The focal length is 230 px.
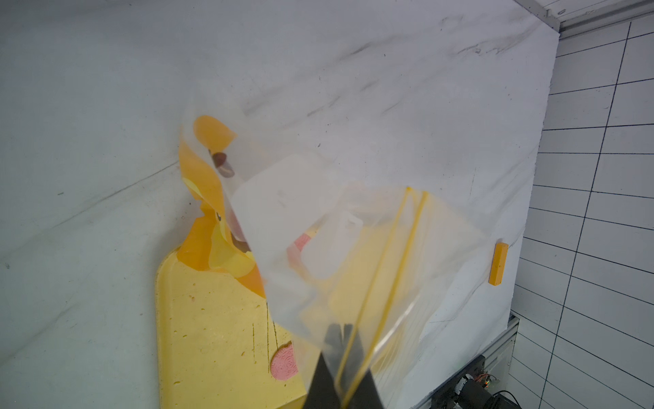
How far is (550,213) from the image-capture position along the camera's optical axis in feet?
1.94

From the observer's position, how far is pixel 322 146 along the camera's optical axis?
0.828 feet

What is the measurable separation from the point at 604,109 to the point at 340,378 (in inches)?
30.06

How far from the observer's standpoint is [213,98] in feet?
0.63

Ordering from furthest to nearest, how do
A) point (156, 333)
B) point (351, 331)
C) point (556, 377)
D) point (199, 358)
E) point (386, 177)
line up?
point (556, 377) → point (386, 177) → point (199, 358) → point (156, 333) → point (351, 331)

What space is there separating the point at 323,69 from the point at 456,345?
0.57 metres

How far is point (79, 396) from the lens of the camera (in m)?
0.18

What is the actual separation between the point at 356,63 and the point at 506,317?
733 millimetres

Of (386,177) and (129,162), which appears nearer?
(129,162)

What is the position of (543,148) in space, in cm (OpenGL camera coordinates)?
(53.0, 14.0, -59.3)

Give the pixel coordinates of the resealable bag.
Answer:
(300, 218)

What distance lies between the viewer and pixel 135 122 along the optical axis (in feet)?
0.56

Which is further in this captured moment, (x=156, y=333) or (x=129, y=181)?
(x=156, y=333)

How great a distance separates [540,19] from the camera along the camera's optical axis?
44.8 cm

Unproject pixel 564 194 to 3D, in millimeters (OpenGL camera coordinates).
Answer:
(559, 26, -565)

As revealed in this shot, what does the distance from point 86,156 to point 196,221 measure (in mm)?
80

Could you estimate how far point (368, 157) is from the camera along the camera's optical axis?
0.29m

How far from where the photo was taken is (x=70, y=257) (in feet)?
0.54
